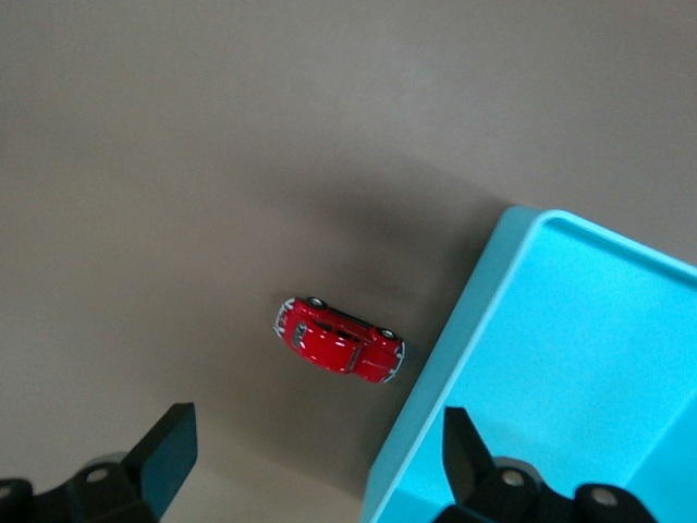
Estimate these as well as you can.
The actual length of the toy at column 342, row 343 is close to 4.6 inches.
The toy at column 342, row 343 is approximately 2.0 inches in width.
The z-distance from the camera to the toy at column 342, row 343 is 13.6 inches.
